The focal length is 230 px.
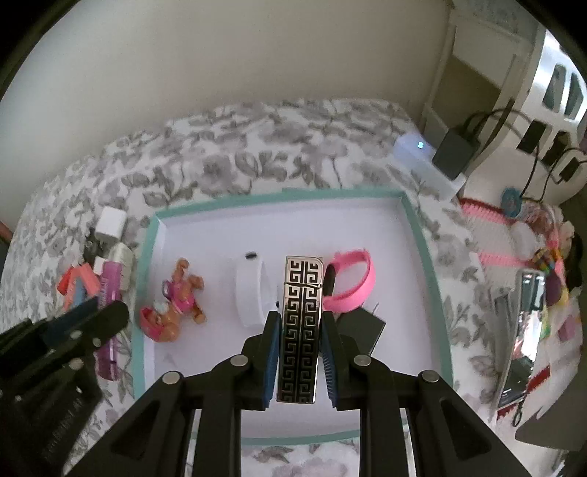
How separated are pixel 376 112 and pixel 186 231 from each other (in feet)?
1.26

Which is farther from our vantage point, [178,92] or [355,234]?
[178,92]

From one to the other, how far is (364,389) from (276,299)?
145 mm

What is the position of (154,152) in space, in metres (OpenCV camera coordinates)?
(-0.258, -0.192, 0.313)

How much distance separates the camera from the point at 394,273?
0.710 feet

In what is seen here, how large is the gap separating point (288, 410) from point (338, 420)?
0.152ft

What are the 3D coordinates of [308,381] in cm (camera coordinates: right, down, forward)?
(0.6, 6.3, 10.4)

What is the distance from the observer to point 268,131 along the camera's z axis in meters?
0.31

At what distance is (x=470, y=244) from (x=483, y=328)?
0.356ft

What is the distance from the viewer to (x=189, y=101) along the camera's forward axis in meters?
0.36

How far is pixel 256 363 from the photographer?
82mm

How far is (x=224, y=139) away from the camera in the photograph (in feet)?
1.02

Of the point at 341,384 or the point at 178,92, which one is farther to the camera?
the point at 178,92

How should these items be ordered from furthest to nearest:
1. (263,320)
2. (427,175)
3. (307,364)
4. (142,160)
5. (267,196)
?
(142,160), (427,175), (267,196), (263,320), (307,364)

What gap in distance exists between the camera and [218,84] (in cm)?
33.9

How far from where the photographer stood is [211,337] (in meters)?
0.19

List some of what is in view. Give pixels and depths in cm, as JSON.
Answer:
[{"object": "toy-cluttered tray", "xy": [422, 242], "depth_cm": 20.4}, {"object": "patterned lighter", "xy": [300, 323], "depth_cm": 11.2}]

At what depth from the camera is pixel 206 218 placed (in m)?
0.24
